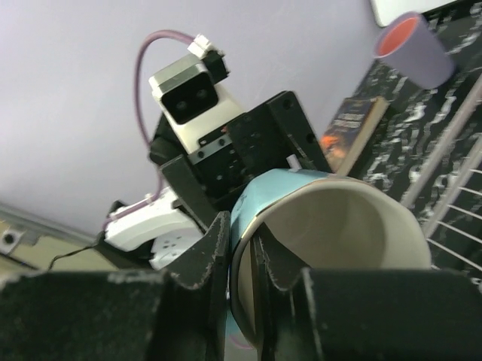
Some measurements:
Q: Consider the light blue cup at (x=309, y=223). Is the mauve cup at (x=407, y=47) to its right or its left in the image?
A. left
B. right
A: B
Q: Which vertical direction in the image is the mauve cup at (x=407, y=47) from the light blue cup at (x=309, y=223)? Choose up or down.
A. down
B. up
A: B
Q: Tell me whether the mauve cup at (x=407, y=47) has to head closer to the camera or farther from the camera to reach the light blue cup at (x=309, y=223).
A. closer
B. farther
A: A
